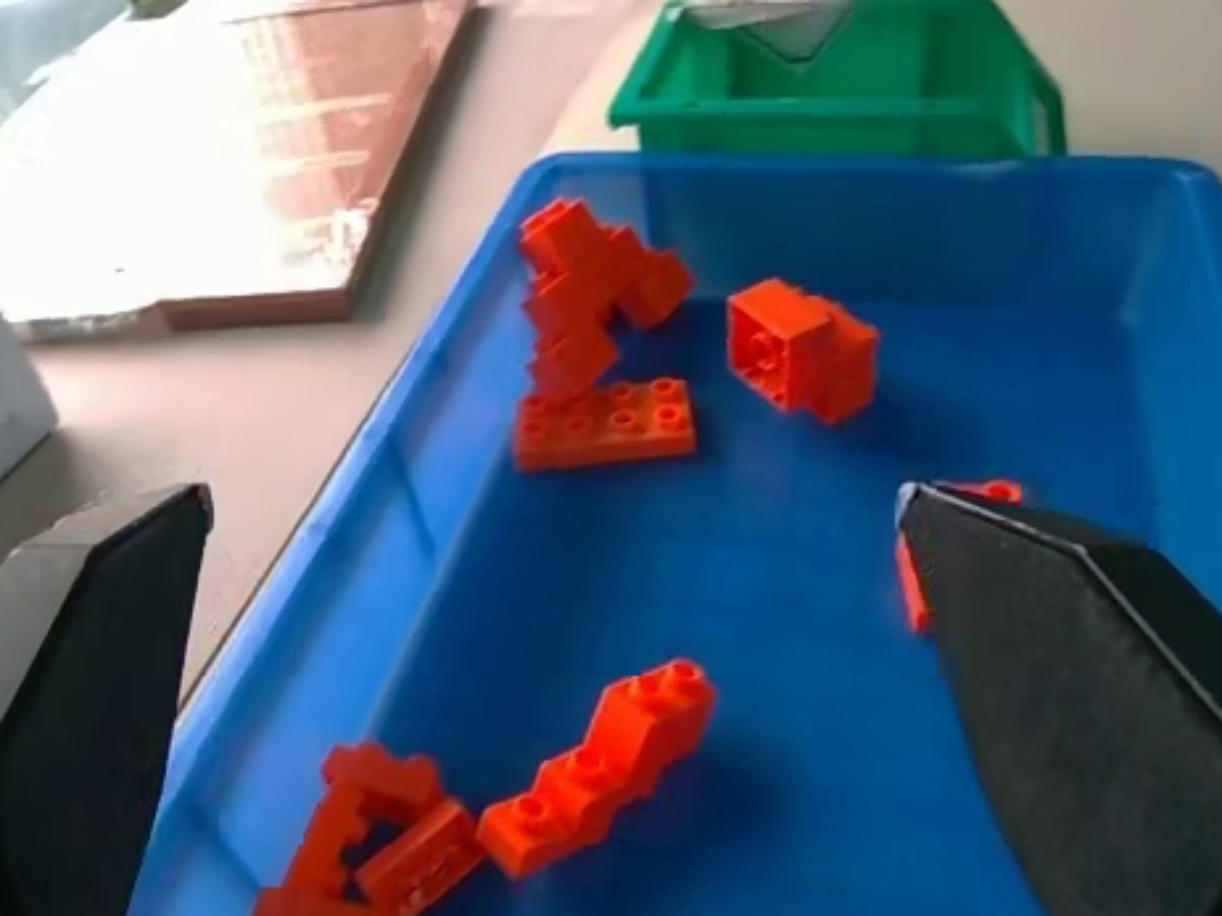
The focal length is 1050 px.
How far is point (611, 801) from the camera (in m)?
0.24
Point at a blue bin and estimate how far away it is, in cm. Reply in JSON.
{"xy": [452, 608], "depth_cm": 30.7}
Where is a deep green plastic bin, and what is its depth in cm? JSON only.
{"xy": [890, 75], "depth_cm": 45.3}
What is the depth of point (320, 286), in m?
0.43
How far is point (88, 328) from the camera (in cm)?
45.6
